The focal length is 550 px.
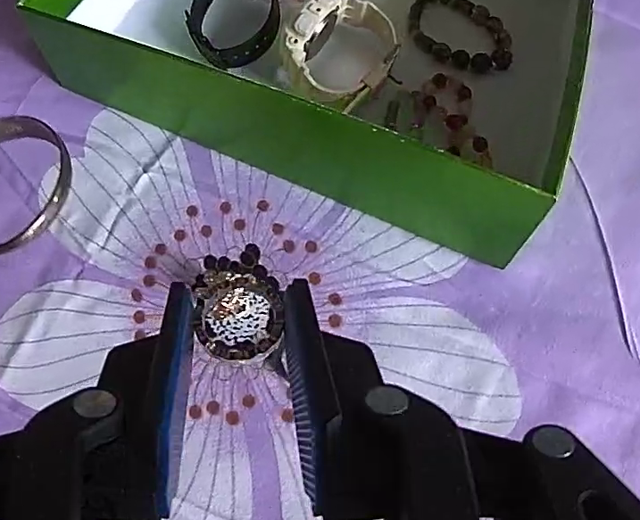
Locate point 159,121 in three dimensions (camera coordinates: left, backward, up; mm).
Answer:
(87, -283, 74)

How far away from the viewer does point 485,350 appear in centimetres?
24.5

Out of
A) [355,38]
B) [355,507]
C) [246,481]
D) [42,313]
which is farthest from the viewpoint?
[355,38]

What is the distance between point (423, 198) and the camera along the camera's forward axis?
0.229m

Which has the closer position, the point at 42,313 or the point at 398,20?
the point at 42,313

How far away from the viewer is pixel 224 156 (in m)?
0.283

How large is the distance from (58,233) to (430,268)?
191mm

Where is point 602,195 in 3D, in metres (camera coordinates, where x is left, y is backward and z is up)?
(-0.155, -0.271, 0.028)

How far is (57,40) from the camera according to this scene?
0.810 feet

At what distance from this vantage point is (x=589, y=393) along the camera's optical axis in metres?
0.235

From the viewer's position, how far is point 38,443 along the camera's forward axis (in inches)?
2.60

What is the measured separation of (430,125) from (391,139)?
0.090 meters

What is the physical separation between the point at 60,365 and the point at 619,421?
268 mm

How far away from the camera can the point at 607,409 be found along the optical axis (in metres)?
0.232

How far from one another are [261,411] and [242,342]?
0.111 feet

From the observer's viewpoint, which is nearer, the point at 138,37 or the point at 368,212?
the point at 368,212

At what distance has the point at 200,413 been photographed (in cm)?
23.7

